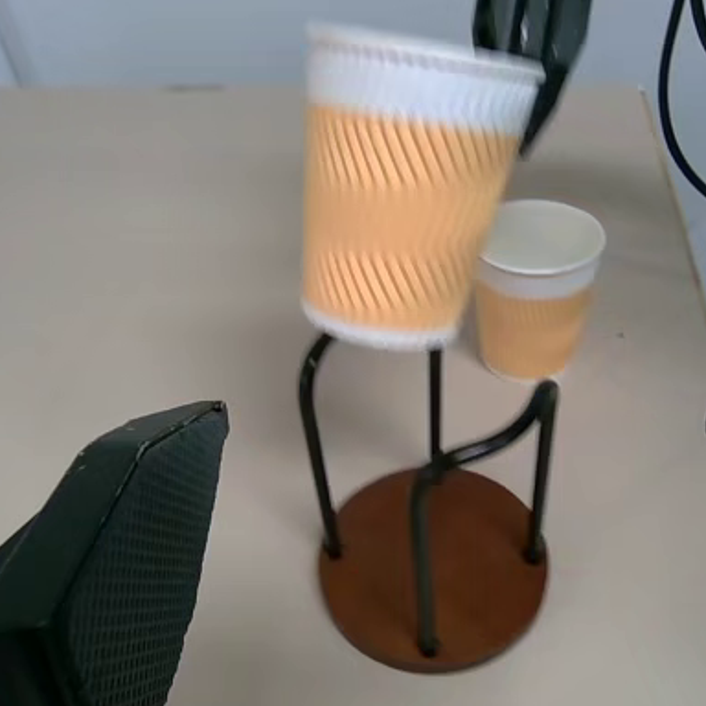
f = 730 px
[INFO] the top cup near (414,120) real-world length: 96 mm
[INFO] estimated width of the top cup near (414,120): 62 mm
